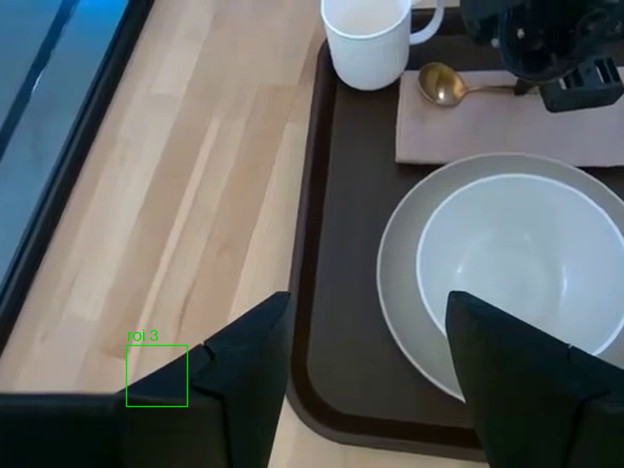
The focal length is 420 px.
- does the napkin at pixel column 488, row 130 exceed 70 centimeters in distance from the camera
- no
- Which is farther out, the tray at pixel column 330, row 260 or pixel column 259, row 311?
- the tray at pixel column 330, row 260
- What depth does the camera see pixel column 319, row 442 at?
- roughly 36.9 centimeters
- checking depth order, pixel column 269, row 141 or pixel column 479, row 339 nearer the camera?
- pixel column 479, row 339
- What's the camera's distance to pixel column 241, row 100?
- roughly 50.4 centimeters
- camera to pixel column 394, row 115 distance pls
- roughly 45.6 centimeters
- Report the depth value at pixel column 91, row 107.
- roughly 52.5 centimeters
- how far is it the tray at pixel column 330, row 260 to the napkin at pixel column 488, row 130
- roughly 20.8 centimeters
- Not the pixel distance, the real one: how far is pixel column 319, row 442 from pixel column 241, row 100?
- roughly 38.0 centimeters
